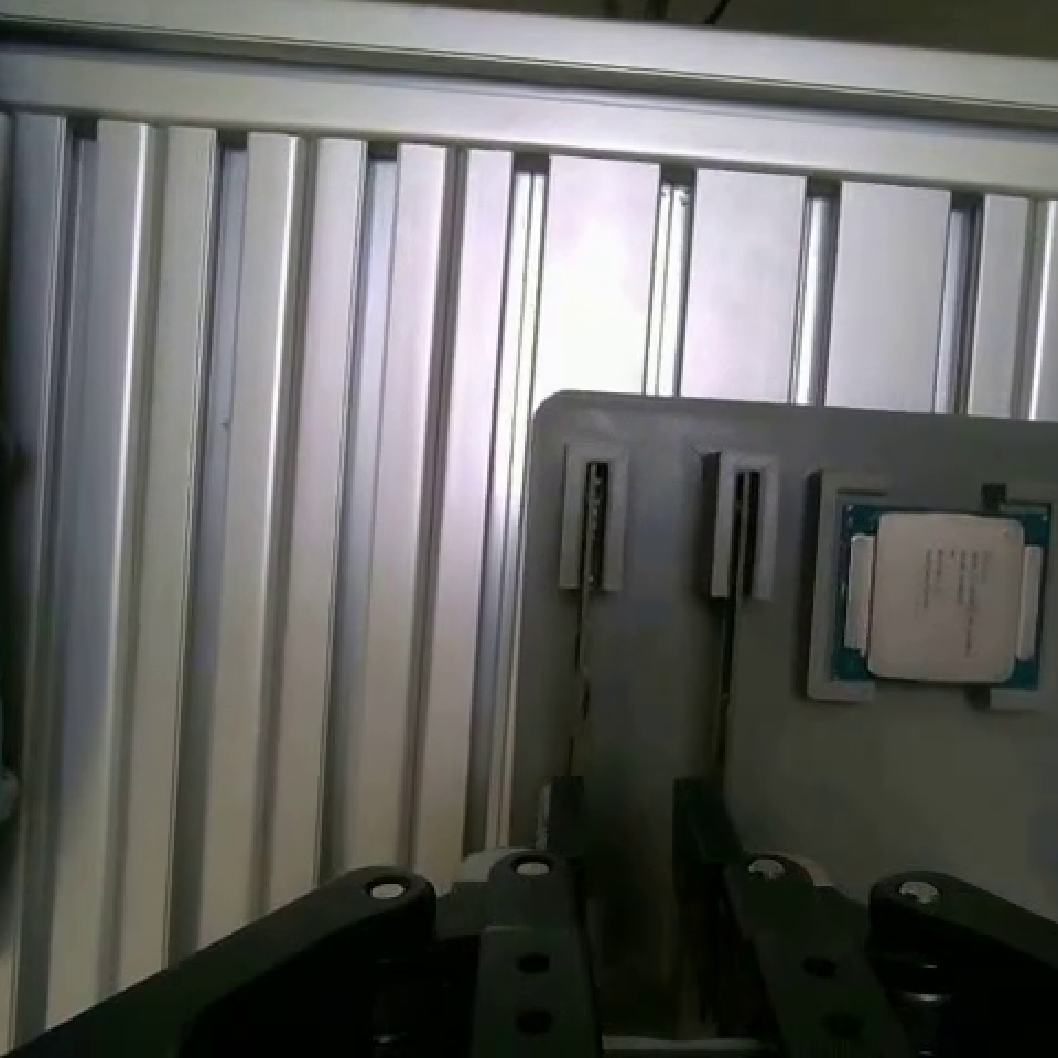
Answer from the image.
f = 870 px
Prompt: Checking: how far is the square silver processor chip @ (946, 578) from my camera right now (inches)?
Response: 8.5in

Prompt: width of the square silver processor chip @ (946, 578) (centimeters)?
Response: 3.8cm

